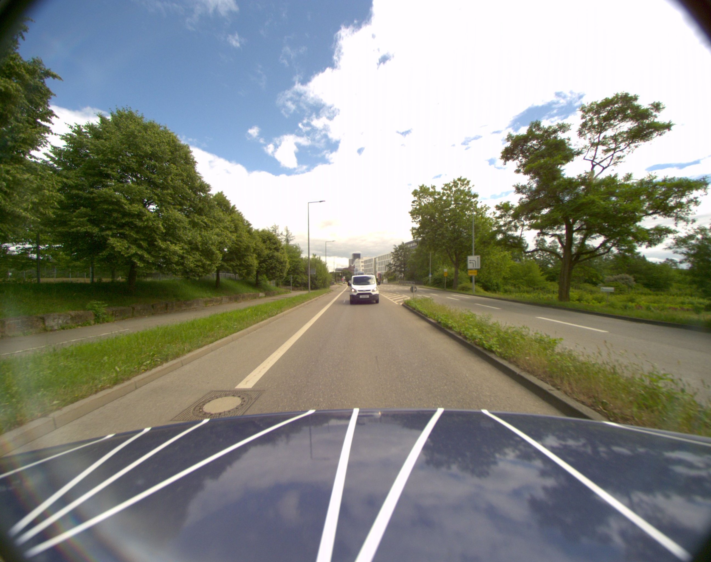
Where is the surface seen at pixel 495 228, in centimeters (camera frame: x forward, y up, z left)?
(2041, 454, -1131)

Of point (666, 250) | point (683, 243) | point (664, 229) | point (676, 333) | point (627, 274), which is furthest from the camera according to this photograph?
point (627, 274)

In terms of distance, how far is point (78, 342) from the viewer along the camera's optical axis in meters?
8.16

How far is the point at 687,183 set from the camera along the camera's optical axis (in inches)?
492

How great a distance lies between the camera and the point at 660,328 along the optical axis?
860 cm

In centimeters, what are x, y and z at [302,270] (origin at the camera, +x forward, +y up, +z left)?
(5356, 279, 1170)

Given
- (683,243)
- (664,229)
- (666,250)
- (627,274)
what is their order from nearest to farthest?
(683,243) → (666,250) → (664,229) → (627,274)

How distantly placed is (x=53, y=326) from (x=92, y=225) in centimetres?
717

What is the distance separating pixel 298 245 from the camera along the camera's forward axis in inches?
2155

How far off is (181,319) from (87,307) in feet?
11.9

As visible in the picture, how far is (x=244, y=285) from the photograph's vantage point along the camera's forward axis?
3011cm

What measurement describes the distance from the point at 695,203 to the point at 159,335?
2638 cm

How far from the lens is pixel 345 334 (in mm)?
7937

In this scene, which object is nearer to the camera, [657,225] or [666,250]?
[666,250]

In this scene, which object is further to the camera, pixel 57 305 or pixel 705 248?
pixel 57 305

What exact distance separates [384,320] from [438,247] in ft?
102

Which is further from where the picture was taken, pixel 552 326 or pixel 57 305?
pixel 57 305

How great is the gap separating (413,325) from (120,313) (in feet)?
47.1

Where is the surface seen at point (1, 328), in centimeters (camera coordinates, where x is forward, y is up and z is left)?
(849, -152, 1207)

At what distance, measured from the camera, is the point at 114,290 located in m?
15.1

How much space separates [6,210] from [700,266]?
67.8ft

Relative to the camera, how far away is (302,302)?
17513mm

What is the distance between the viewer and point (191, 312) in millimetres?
16424
